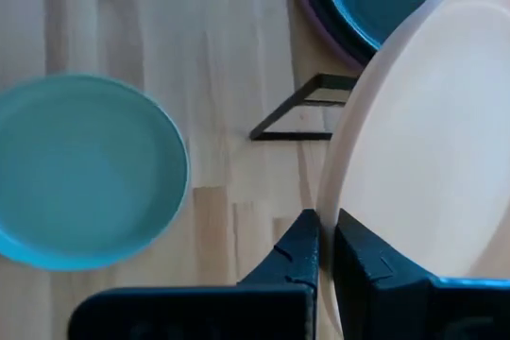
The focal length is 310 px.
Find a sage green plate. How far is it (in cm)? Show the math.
Location: (88, 160)
Edge pixels: (87, 76), (87, 268)
Span in the image = 268 - 76 = 192 px
True span ≈ 18.6 cm
Depth = focal length × true span / span in the image = 310 × 18.6 / 192 = 30.0 cm
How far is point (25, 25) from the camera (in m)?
0.296
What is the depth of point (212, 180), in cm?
35.7
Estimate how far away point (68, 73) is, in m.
0.307
